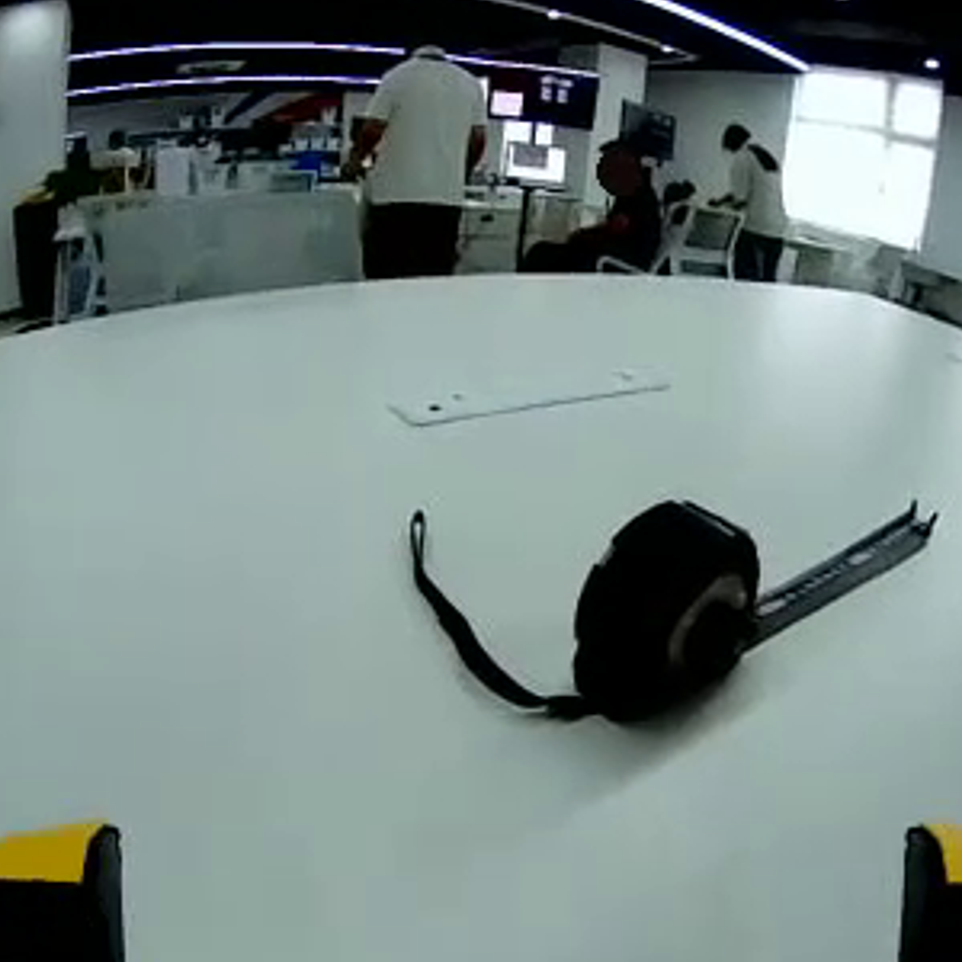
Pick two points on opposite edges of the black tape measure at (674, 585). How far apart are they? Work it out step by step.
Actual size ≈ 8.6 cm
Endpoints: (672, 501), (679, 700)
Apparent size = √((679 − 672)² + (700 − 501)²) = 199 px
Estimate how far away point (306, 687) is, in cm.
28.3
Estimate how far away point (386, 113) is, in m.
2.58
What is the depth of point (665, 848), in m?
0.23
